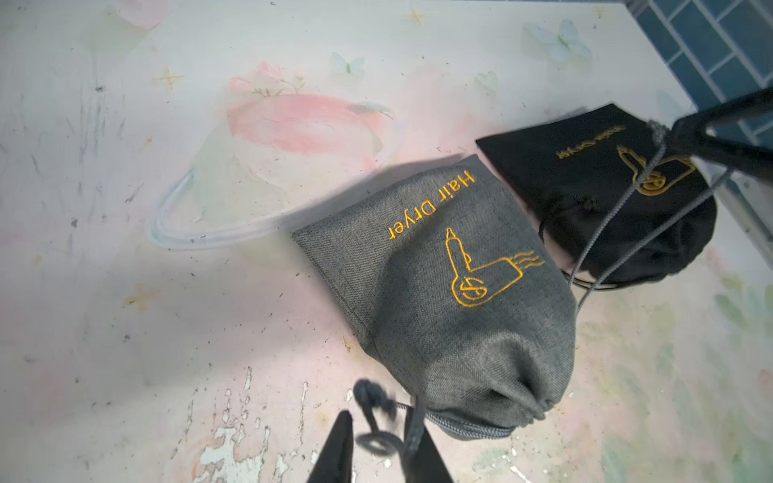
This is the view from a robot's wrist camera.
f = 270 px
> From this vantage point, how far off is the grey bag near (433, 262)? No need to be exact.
20cm
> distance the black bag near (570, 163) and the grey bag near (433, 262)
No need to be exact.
21cm
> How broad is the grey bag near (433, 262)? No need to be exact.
16cm
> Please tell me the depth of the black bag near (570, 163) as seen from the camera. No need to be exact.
29cm
